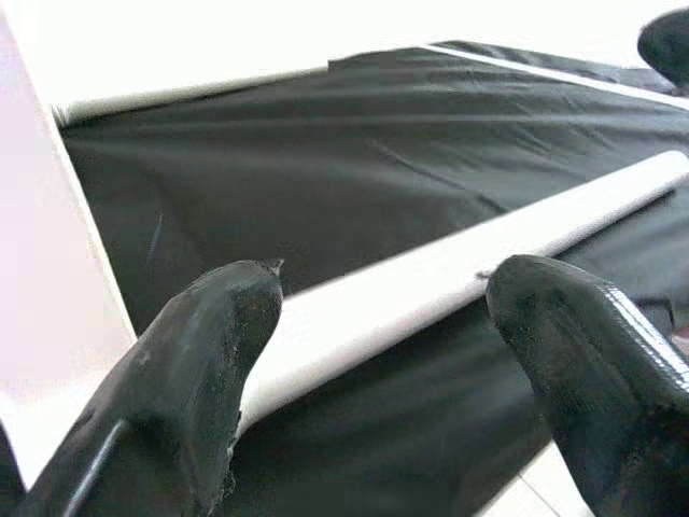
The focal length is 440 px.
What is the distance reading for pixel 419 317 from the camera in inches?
8.53

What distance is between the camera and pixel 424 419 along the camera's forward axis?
0.633ft

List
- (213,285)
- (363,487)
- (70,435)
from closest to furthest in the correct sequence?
1. (70,435)
2. (213,285)
3. (363,487)

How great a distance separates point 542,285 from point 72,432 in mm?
78

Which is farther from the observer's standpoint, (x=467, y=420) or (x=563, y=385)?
(x=467, y=420)

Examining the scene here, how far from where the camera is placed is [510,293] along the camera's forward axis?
0.093 metres

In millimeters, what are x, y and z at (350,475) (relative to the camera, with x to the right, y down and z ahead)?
(1, 87, 174)

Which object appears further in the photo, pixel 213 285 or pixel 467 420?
pixel 467 420

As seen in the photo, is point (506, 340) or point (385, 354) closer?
point (506, 340)

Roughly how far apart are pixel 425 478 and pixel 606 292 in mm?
130

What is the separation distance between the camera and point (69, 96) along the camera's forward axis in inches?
20.77

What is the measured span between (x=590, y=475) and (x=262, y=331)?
0.207 ft

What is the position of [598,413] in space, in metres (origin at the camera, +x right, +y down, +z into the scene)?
(0.038, 0.024, 0.066)

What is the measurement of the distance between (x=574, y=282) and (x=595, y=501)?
0.113 feet

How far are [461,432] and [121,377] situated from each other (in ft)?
0.527

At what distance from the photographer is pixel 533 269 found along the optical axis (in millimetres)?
87

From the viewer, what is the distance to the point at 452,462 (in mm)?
177

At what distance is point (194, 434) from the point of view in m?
0.062

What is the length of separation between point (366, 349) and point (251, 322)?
127 millimetres

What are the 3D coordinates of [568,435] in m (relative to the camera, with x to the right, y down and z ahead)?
(0.037, 0.030, 0.072)

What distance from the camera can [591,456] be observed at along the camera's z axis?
0.068 m

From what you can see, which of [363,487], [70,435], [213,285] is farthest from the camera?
[363,487]

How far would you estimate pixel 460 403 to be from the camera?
19.8cm
